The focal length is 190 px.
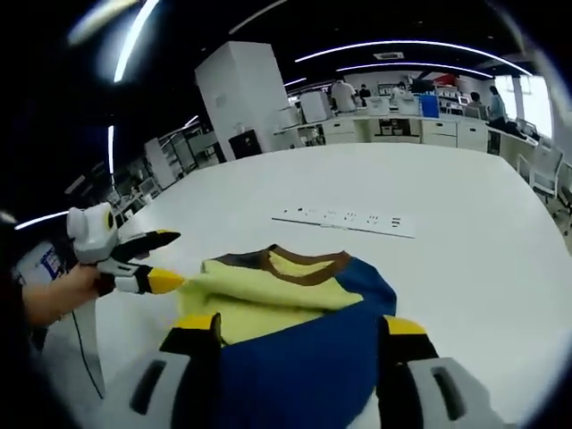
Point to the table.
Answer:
(465, 232)

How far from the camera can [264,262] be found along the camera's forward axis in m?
0.303

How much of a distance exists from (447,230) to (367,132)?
250.8 centimetres

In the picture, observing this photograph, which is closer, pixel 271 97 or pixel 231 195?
pixel 231 195

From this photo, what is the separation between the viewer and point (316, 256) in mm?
289

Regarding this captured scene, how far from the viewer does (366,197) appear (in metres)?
0.385

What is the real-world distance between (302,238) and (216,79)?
3.134m

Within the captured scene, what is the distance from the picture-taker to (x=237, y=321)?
6.69 inches

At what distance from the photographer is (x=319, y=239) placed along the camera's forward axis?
324mm

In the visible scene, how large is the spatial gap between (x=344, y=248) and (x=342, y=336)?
0.509 ft

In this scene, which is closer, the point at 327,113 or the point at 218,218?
the point at 218,218

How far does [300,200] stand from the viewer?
45.6cm

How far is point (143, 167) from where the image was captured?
4.105 m

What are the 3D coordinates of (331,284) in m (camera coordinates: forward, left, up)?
(0.234, -0.046, -0.071)

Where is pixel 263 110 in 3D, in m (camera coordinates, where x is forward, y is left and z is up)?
(2.369, 0.482, 1.773)

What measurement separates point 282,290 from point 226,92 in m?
3.060

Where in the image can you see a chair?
[545, 165]

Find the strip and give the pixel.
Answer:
(344, 219)

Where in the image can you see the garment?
[277,290]

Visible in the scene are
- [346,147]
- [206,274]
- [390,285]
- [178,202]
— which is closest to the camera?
[206,274]

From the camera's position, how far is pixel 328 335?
6.18 inches
